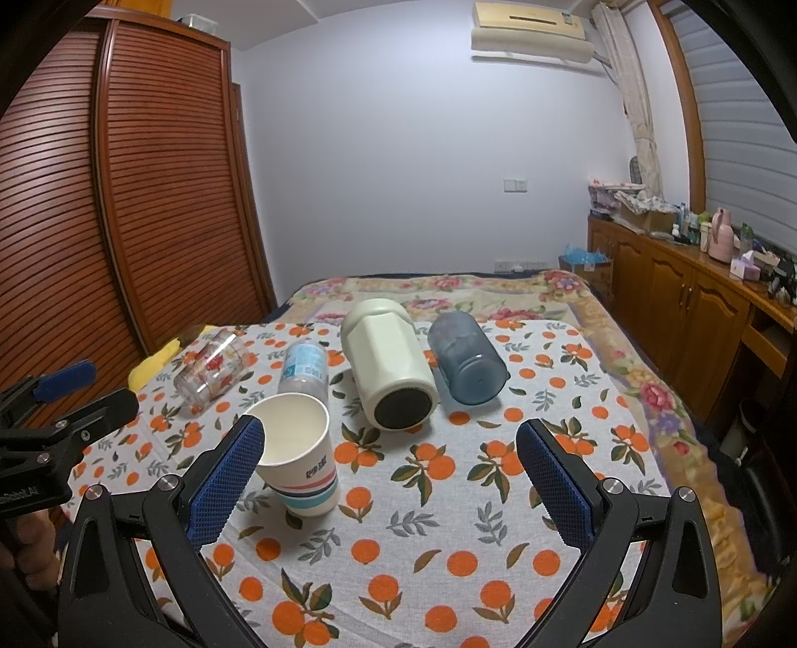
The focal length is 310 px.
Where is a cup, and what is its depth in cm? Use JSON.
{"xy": [297, 462], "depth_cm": 16.9}
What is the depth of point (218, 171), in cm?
102.2
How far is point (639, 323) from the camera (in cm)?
129.2
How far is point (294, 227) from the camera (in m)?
2.225
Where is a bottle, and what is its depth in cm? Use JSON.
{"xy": [303, 374], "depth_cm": 29.8}
